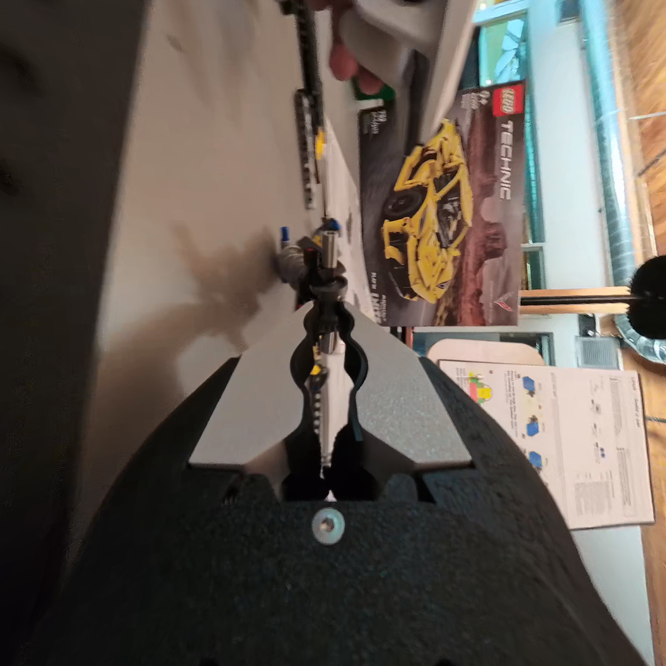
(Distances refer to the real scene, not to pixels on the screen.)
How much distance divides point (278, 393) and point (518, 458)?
6.2 centimetres

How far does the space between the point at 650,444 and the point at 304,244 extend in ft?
15.00

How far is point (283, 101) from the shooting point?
0.683 feet

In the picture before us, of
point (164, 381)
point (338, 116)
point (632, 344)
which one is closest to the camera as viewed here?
point (164, 381)

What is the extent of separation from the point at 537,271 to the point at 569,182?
1216 millimetres

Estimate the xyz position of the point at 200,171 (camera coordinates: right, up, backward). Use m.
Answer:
(-0.059, 0.072, -0.125)

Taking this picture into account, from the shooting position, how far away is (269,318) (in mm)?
185

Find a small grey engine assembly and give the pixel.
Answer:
(299, 259)

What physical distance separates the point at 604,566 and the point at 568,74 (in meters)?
6.05

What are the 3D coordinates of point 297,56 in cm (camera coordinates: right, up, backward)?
(-3.0, 23.2, -23.5)

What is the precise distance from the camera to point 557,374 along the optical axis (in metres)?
0.53

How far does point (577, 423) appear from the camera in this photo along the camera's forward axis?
0.53m

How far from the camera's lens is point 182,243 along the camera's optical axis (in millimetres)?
115

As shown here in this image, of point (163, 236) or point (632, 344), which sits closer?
point (163, 236)

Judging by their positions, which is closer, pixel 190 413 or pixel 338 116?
pixel 190 413

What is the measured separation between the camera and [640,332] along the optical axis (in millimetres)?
1418

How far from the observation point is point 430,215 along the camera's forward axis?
48.2 centimetres

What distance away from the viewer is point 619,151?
2.71 metres
